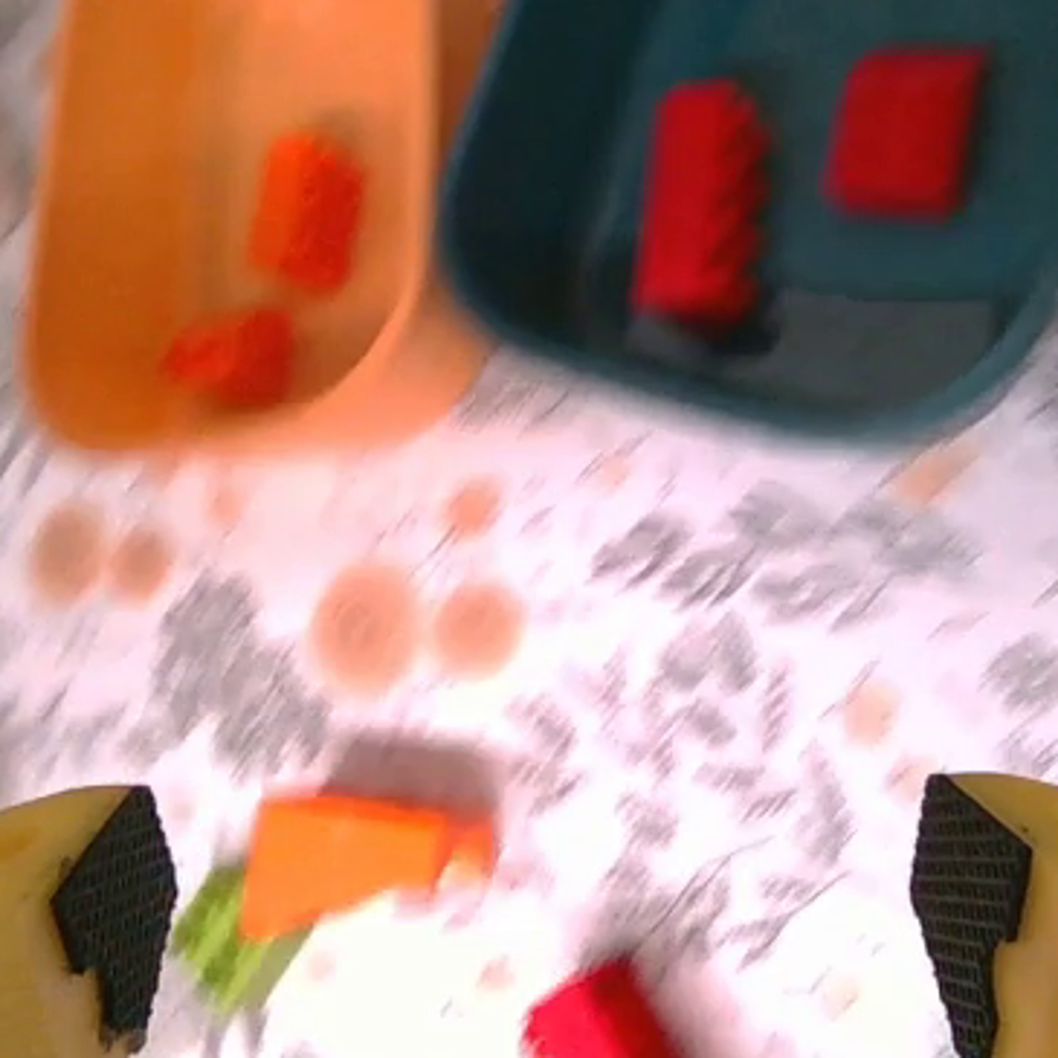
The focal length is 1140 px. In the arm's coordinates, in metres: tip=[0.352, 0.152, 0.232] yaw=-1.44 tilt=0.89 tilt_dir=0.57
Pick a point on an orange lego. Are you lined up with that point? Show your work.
Orange lego: at (305, 227)
Spot straight below the gripper: (953, 805)
Gap right in the picture ≈ -0.179 m
Gap up in the picture ≈ 0.188 m
Picture right, in the arm's axes = (cos(yaw), sin(yaw)) = (cos(-1.44), sin(-1.44)) = (0.130, -0.991)
Picture up, in the arm's axes = (-sin(yaw), cos(yaw)) = (0.991, 0.130)
Move = gap right · picture right + gap up · picture up = -0.179 · (0.130, -0.991) + 0.188 · (0.991, 0.130) = (0.163, 0.202) m
Target = tip + move = (0.352, 0.152) + (0.163, 0.202) = (0.515, 0.354) m
Length of the move = √(0.163² + 0.202²) = 0.260 m
Lined up (within 0.02 m)? 0.260 ≥ 0.02, so no
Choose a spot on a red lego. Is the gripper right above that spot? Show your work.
Red lego: at (905, 126)
Spot straight below the gripper: (953, 805)
Gap right in the picture ≈ 0.015 m (measured in the arm's xy plane; from this camera angle, the point appears left of the landing spot)
Gap up in the picture ≈ 0.171 m
Picture right, in the arm's axes = (cos(yaw), sin(yaw)) = (cos(-1.44), sin(-1.44)) = (0.130, -0.991)
Picture up, in the arm's axes = (-sin(yaw), cos(yaw)) = (0.991, 0.130)
Move = gap right · picture right + gap up · picture up = 0.015 · (0.130, -0.991) + 0.171 · (0.991, 0.130) = (0.171, 0.007) m
Target = tip + move = (0.352, 0.152) + (0.171, 0.007) = (0.523, 0.159) m
Length of the move = √(0.171² + 0.007²) = 0.171 m
Lined up (within 0.02 m)? 0.171 ≥ 0.02, so no
